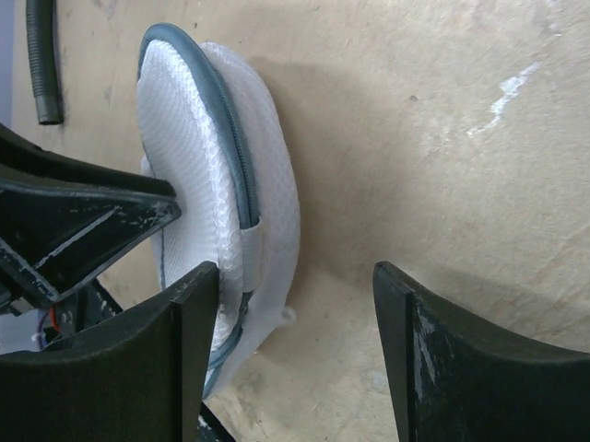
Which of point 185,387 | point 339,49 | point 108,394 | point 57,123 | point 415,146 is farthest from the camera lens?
point 57,123

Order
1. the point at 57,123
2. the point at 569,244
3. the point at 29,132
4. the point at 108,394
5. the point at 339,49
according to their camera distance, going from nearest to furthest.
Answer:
the point at 108,394 < the point at 569,244 < the point at 339,49 < the point at 57,123 < the point at 29,132

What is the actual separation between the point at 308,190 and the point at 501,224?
92mm

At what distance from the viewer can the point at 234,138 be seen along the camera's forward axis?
0.15 meters

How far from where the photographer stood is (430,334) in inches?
3.36

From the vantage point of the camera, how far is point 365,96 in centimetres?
17.6

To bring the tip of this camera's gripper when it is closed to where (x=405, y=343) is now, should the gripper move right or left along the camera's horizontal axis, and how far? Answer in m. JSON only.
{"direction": "right", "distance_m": 0.029}

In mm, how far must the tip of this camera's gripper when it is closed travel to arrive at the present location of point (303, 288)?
60

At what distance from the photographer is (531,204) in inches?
5.24

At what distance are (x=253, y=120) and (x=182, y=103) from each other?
33mm

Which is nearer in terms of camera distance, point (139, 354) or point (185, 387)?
point (139, 354)

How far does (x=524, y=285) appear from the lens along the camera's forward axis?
0.445 ft

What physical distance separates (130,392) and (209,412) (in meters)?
0.23

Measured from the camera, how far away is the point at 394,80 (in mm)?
166

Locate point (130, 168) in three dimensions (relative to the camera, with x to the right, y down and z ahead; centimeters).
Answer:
(-13.7, -4.4, 33.5)

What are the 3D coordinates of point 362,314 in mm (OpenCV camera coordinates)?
(31, 43, 182)

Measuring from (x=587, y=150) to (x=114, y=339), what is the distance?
5.53 inches

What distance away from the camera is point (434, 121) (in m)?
0.15

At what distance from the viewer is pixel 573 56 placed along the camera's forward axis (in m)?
0.12

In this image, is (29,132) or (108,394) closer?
(108,394)

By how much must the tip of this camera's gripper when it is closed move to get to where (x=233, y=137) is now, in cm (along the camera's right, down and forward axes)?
(-2.3, -4.9, 0.2)

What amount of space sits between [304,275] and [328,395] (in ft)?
0.20

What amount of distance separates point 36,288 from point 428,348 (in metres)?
0.20

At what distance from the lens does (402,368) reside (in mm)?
109

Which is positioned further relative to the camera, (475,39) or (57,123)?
(57,123)

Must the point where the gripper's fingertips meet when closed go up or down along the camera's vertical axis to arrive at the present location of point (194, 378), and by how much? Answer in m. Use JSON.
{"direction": "down", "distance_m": 0.027}

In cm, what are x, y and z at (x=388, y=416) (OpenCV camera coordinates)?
(4.2, 8.7, 17.5)
